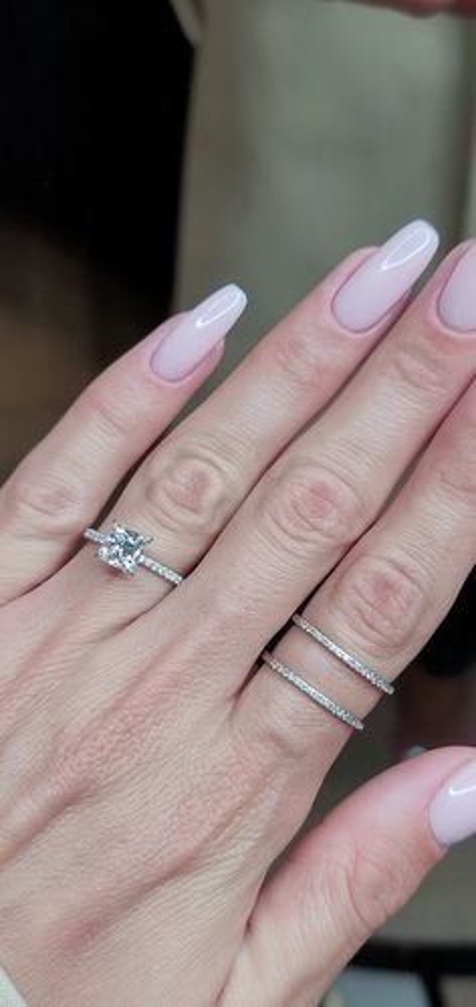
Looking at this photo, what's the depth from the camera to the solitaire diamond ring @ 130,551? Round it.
12 inches

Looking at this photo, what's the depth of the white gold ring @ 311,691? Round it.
12 inches

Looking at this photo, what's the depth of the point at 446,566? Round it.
12 inches

